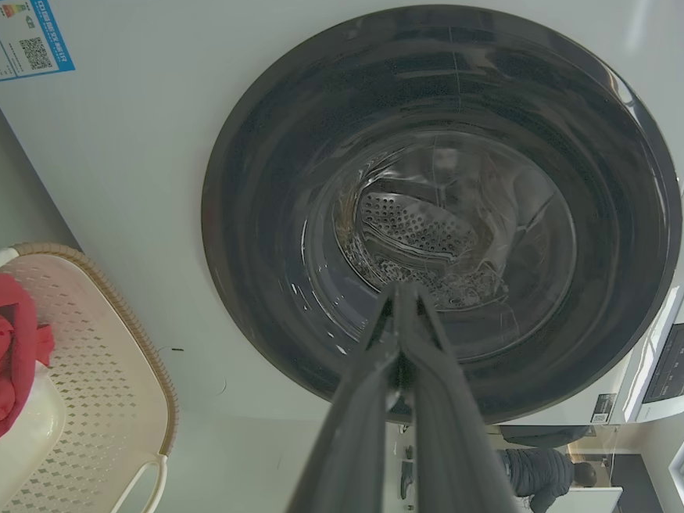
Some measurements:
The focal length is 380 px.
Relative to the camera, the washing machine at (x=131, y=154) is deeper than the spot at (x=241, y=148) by 0.056 meters.
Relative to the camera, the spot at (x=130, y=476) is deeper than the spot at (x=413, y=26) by 0.175 meters.
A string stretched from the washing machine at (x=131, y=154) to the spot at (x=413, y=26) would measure 0.300 meters.
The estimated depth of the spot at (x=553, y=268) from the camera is 0.374 meters.
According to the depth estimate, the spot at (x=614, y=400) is 0.456 meters from the camera.
